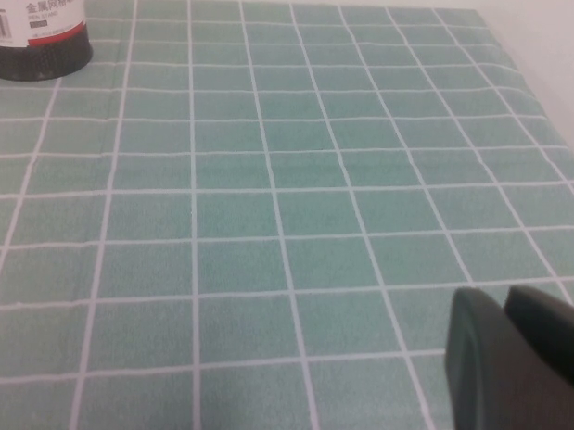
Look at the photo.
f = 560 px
Point (137, 248) appears at a camera distance of 0.313 meters.
The camera is separated from point (440, 338) by 0.298 meters.
In the real scene, point (418, 169) and point (263, 396) are separated by 0.228 meters, point to point.
The photo places point (337, 101) at a depth of 0.477 meters.
Measured from the camera, point (443, 189) is 0.403 meters away.
Measured from the camera, point (418, 169) is 0.418 meters away.
The estimated depth of point (263, 396) from the camera is 0.256 meters.
